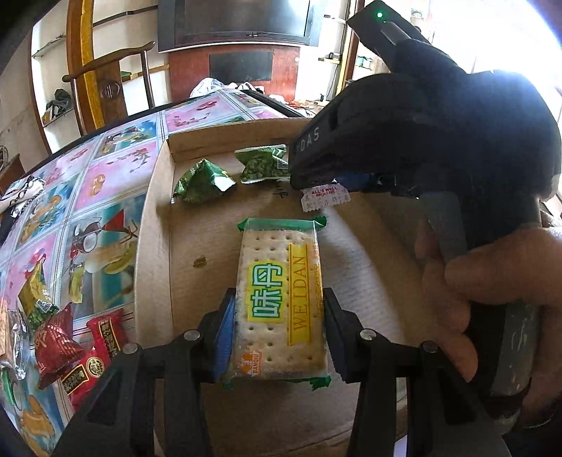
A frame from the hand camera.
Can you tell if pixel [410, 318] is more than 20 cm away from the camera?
No
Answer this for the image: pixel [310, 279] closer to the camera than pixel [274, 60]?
Yes
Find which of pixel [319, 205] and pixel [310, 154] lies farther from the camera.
Pixel [319, 205]
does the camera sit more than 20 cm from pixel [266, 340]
No
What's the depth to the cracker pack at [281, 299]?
10.5 cm
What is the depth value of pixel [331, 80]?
175.3 cm
